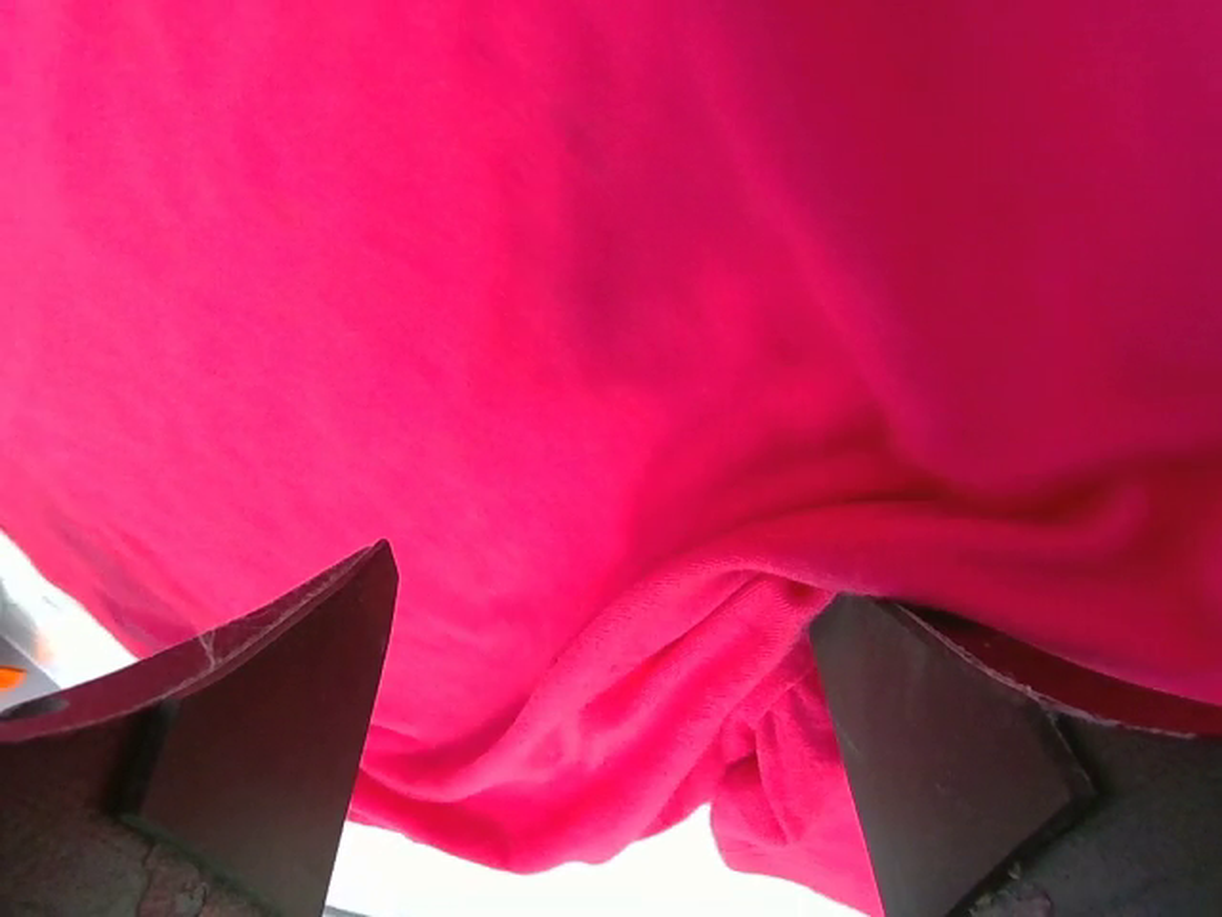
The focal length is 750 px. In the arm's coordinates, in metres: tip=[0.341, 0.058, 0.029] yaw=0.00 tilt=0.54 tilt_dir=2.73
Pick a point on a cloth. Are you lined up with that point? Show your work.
Cloth: pixel (694, 319)
Where the gripper would land: (636, 514)
Offset right in the image ≈ 0.010 m
Offset up in the image ≈ 0.048 m
Image right, in the arm's axes = (cos(yaw), sin(yaw)) = (cos(0.00), sin(0.00)) = (1.000, 0.000)
Image up, in the arm's axes = (-sin(yaw), cos(yaw)) = (0.000, 1.000)
Move = offset right × image right + offset up × image up = 0.010 × (1.000, 0.000) + 0.048 × (0.000, 1.000) = (0.010, 0.048) m
Goal = tip + move = (0.341, 0.058) + (0.010, 0.048) = (0.351, 0.106) m
Length of the move = √(0.010² + 0.048²) = 0.049 m
Lined up (within 0.02 m)? 0.049 ≥ 0.02, so no
